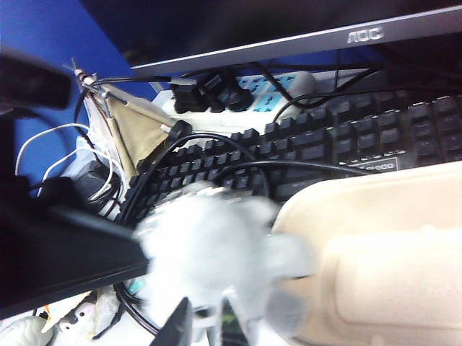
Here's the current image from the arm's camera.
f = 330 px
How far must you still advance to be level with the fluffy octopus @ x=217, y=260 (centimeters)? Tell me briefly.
4.5 cm forward.

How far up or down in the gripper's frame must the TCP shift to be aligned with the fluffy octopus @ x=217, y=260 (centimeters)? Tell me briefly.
Move 3.1 cm down.

